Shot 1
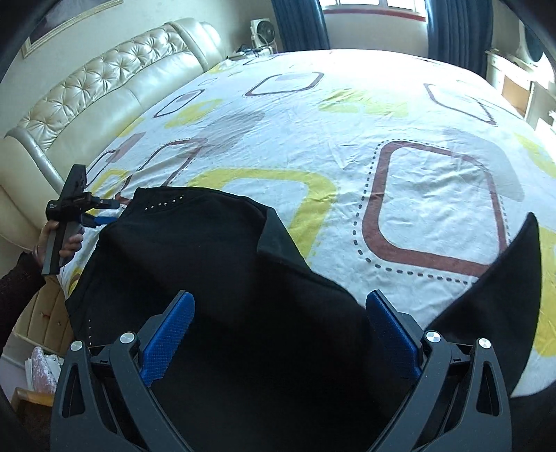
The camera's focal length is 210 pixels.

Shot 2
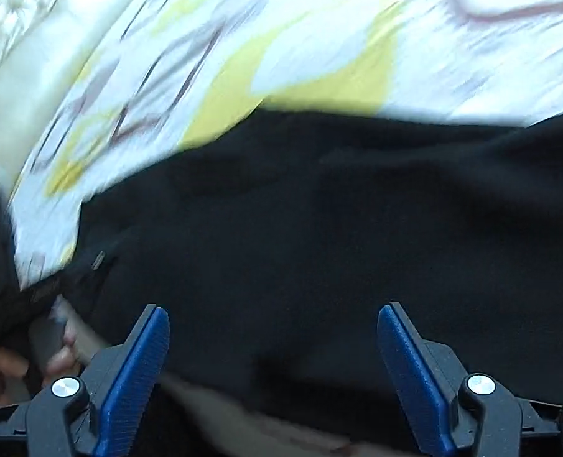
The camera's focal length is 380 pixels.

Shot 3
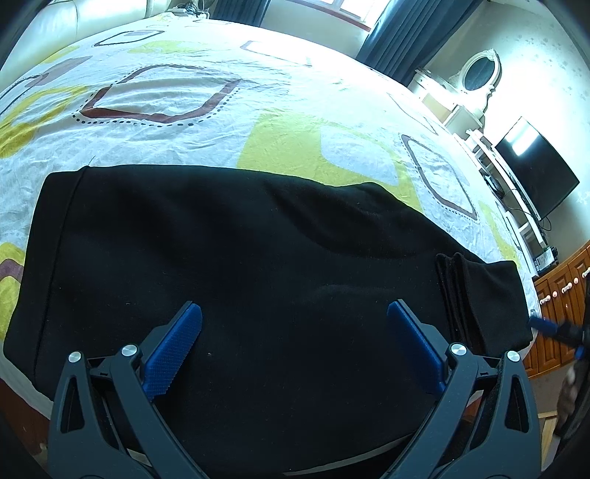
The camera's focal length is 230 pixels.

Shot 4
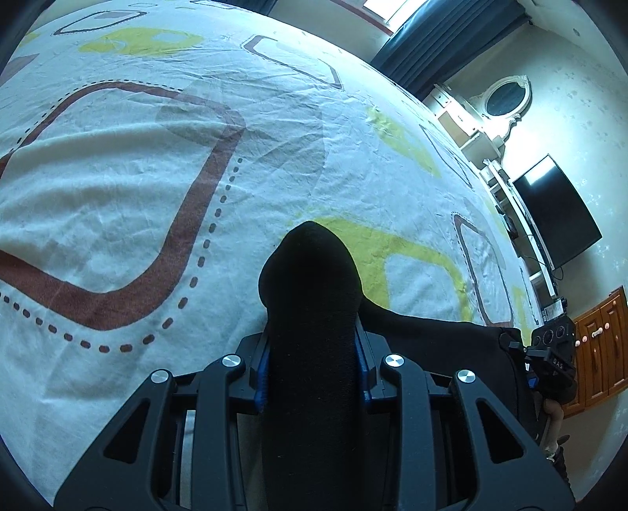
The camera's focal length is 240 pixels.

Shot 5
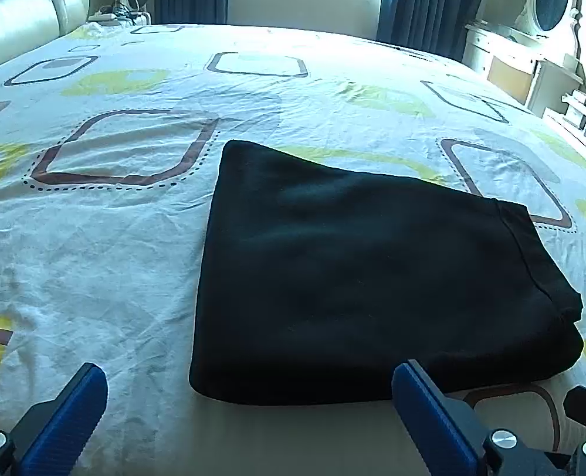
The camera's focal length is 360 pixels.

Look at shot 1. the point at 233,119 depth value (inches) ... 18.1
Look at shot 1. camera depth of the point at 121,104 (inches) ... 28.8
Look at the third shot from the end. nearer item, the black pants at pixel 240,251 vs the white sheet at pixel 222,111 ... black pants
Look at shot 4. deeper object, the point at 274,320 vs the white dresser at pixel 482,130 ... white dresser at pixel 482,130
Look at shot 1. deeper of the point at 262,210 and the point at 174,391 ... point at 262,210
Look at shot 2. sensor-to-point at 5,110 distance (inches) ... 36.0
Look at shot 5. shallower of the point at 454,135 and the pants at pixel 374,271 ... pants at pixel 374,271
